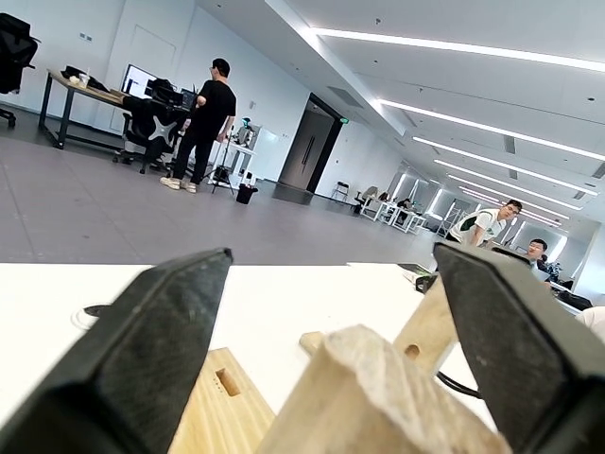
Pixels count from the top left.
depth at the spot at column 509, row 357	62 millimeters
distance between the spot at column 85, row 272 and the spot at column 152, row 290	412 millimeters
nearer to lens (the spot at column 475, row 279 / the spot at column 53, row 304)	The spot at column 475, row 279
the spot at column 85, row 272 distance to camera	374 millimeters
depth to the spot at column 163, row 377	64 millimeters
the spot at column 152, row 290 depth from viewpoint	62 millimeters
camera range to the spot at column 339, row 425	83 millimeters
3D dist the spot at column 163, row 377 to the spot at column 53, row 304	356 millimeters
